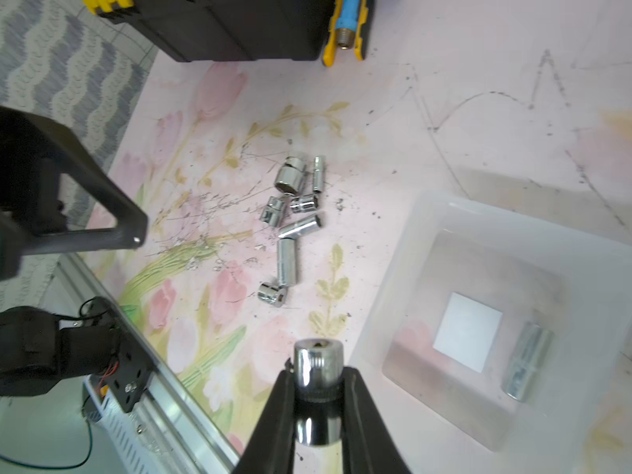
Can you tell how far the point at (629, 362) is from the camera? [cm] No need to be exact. about 17 cm
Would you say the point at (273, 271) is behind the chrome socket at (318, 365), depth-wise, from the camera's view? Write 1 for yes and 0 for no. 1
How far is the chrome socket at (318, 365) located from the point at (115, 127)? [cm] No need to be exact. about 70 cm
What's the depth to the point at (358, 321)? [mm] about 252 mm
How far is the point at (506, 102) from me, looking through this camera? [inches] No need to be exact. about 9 in
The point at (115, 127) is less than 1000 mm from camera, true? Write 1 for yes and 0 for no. 1
